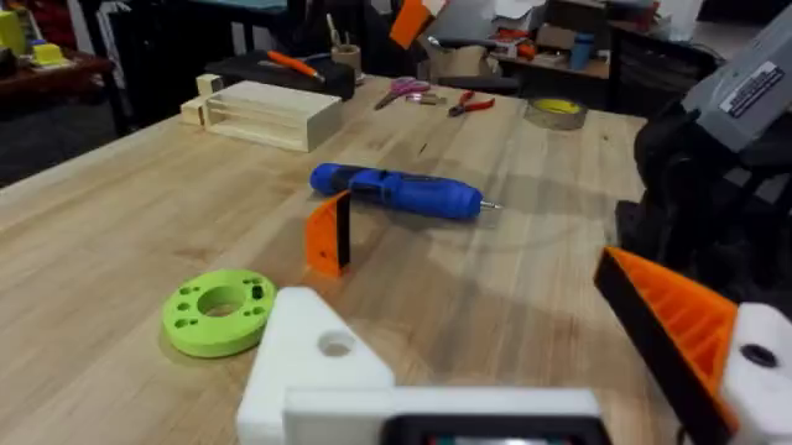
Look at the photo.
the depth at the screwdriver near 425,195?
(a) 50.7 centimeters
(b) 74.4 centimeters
(a) 50.7 centimeters
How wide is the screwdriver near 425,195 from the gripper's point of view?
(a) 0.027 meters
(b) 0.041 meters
(b) 0.041 meters
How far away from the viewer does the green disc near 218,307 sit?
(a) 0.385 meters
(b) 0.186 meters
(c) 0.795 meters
(a) 0.385 meters
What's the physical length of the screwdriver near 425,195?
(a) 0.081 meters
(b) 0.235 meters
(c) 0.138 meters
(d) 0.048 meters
(b) 0.235 meters
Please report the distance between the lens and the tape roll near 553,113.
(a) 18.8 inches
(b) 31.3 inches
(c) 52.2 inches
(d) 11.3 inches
(b) 31.3 inches
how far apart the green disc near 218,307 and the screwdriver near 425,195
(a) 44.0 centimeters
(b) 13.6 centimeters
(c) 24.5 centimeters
(c) 24.5 centimeters
